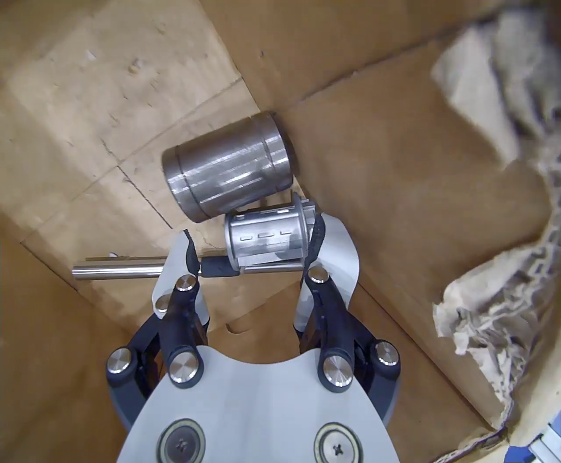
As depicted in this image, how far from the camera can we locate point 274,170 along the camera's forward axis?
0.121 meters

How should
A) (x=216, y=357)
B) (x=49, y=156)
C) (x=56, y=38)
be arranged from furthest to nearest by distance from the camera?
1. (x=49, y=156)
2. (x=56, y=38)
3. (x=216, y=357)

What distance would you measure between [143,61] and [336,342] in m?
0.184

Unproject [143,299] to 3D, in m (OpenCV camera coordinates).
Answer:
(-0.111, 0.065, 0.189)

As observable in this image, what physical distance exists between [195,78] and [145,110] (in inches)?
1.56

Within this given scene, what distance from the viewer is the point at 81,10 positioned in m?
0.110

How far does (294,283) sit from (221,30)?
0.202m

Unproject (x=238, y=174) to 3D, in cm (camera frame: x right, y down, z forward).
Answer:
(-1.7, -2.9, 11.8)

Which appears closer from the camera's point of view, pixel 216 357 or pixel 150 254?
pixel 216 357

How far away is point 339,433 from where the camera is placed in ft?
0.204

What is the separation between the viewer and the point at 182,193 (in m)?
0.116

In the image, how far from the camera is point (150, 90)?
13.4 cm

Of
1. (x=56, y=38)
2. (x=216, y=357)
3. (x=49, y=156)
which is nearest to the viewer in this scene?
(x=216, y=357)

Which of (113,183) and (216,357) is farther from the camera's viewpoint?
(113,183)

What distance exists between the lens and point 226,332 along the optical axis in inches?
7.98

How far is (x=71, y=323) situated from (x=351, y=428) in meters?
0.205

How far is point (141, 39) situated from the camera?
12.2cm

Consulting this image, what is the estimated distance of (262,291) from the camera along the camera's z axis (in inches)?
8.08

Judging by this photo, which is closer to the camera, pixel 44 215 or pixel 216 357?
pixel 216 357

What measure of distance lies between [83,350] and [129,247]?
0.085m

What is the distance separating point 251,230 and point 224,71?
108 mm

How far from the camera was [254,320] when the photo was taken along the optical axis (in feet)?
0.653

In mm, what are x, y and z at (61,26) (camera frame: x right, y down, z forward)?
(-124, -122, 111)
